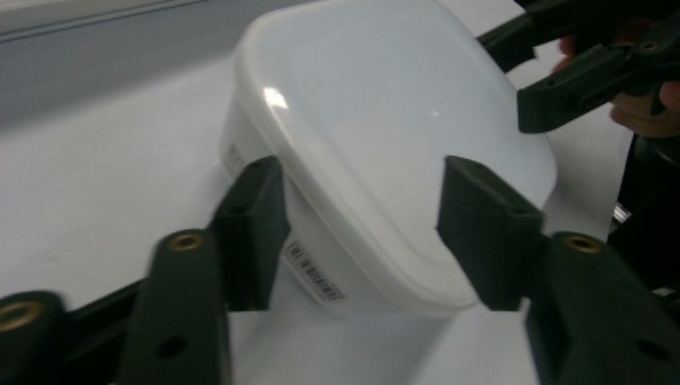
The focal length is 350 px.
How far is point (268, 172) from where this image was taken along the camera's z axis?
95 mm

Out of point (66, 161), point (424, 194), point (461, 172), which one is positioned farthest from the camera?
point (66, 161)

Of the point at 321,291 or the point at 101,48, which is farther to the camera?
the point at 101,48

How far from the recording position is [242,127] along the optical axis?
11.6 centimetres

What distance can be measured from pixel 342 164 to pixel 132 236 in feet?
0.289

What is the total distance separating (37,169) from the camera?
0.438 ft

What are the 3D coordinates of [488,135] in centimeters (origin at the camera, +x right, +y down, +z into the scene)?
(6.9, -2.7, 16.3)

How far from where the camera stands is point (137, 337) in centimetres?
5.1

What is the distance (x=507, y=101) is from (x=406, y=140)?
0.282 ft

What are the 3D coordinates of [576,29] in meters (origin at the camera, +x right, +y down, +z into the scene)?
(0.138, -0.095, 0.202)

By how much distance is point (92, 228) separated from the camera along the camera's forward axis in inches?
5.15

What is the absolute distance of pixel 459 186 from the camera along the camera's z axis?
9.1 cm

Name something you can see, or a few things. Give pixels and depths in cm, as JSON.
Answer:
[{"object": "white lidded plastic container", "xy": [377, 121], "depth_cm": 12.5}]

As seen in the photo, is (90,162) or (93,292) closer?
(93,292)

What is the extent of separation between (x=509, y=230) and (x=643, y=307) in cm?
2.4

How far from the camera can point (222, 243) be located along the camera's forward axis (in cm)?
7.6

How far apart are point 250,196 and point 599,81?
0.532 ft

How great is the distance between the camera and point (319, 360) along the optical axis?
0.139 metres
